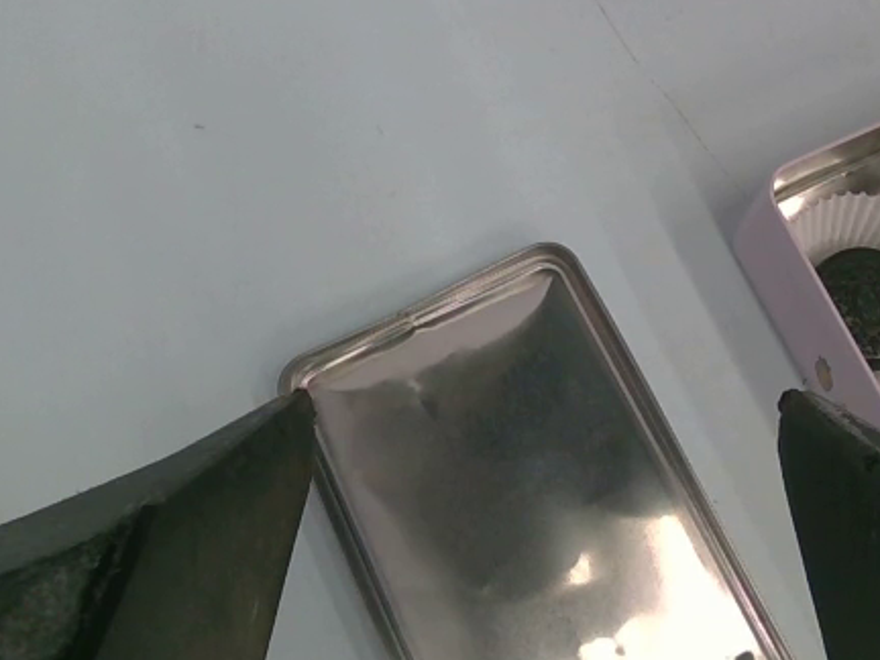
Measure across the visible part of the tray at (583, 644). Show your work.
True span: about 12.1 cm
Edge pixels: (384, 634), (696, 484)
Span in pixels = sqrt((696 - 384)^2 + (634 - 484)^2) = 346 px
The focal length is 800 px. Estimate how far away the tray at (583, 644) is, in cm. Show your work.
Depth = focal length * true span / span in pixels = 800 * 12.1 / 346 = 28.0 cm
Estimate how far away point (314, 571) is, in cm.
27.5
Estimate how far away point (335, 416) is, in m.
0.289
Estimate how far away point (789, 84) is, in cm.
33.3
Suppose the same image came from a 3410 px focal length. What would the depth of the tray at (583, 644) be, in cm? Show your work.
Depth = focal length * true span / span in pixels = 3410 * 12.1 / 346 = 119.3 cm
